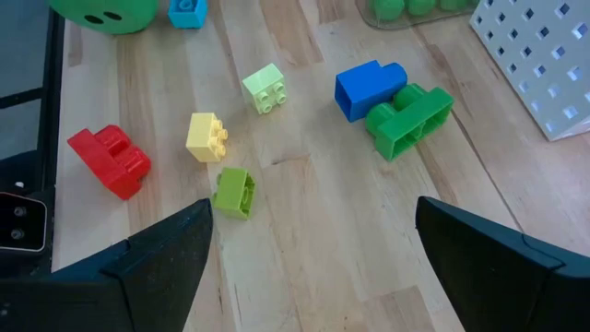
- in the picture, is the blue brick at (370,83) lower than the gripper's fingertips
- No
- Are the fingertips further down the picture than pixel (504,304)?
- No
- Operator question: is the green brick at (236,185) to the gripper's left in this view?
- Yes
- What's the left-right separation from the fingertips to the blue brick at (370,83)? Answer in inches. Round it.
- Right: 2 in
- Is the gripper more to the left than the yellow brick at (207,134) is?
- No
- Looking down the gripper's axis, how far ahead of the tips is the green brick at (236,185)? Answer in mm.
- Approximately 108 mm
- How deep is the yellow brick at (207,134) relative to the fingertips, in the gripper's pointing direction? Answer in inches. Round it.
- Approximately 6 in
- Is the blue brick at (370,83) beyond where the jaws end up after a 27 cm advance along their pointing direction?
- No
